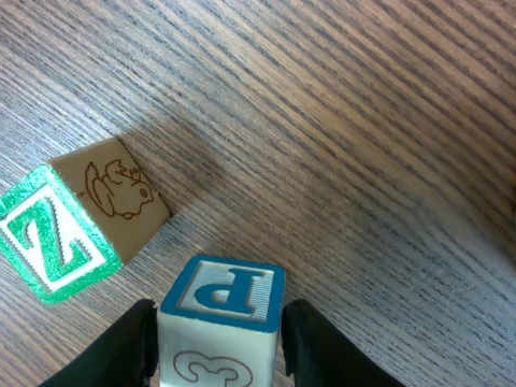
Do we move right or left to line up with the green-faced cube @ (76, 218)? From what I can see, left.
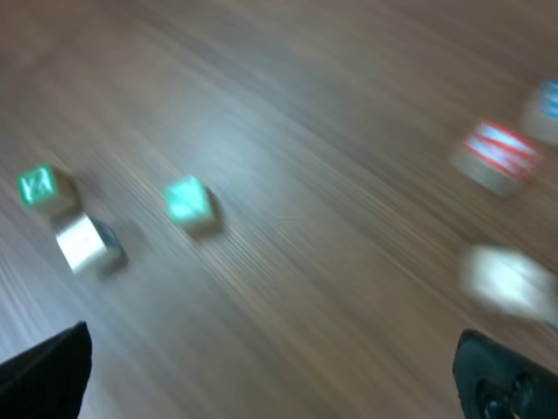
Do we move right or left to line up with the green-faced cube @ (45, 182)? From what I can see, left.
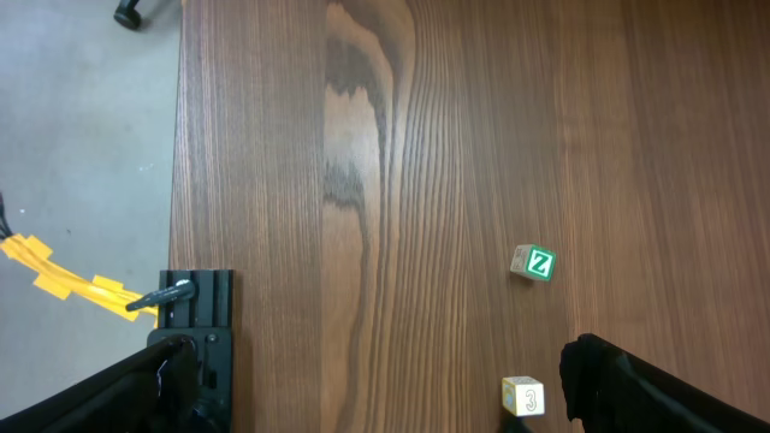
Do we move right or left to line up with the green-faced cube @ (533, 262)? From what I can see, right.
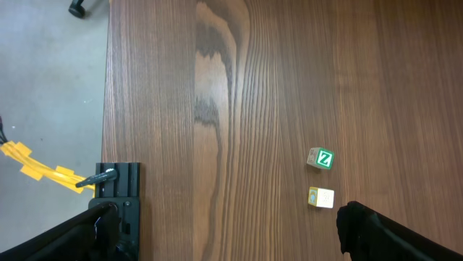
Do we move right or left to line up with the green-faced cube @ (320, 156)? From what I can see, right.
